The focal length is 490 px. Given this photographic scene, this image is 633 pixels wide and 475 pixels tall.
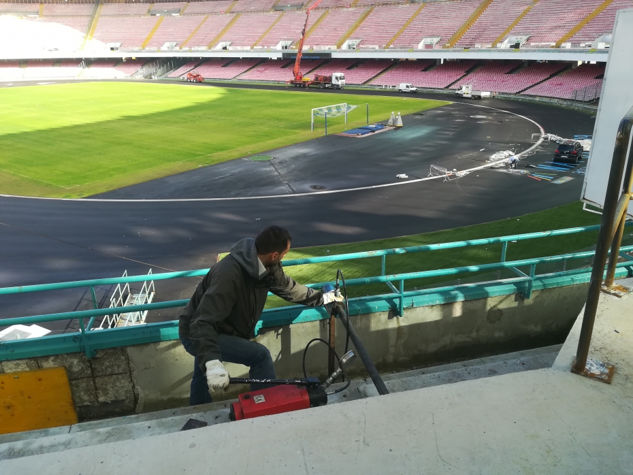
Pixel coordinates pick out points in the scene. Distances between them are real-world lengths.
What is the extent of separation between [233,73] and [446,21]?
3030 centimetres

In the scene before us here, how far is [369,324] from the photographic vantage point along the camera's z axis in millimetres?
5727

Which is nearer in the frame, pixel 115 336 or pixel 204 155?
pixel 115 336

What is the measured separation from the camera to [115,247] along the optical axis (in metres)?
14.8

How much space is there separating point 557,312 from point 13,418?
640 centimetres

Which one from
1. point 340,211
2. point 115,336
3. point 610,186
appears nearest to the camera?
point 610,186

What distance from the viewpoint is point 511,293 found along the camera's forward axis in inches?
238

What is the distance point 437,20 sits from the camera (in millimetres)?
61625

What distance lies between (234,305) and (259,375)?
0.70 meters

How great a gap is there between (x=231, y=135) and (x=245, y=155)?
228 inches

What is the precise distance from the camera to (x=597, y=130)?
7883 mm

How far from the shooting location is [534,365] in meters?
5.32

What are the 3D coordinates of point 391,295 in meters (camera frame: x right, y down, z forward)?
(0.86, 0.66, 5.66)

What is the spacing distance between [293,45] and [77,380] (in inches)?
2840

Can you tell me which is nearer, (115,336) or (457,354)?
(115,336)

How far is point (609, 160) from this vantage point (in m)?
7.68

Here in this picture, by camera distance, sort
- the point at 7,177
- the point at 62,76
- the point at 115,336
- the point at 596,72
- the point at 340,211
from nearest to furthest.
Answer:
the point at 115,336 < the point at 340,211 < the point at 7,177 < the point at 596,72 < the point at 62,76

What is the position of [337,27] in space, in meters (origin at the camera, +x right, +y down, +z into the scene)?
(3.05, -29.84, 70.12)

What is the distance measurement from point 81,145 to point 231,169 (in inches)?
432

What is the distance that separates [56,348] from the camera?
5016 millimetres

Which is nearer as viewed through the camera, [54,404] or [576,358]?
[576,358]

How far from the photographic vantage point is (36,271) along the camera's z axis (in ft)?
43.8

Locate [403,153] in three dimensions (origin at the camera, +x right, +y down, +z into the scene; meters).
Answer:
(4.56, -4.42, 25.94)
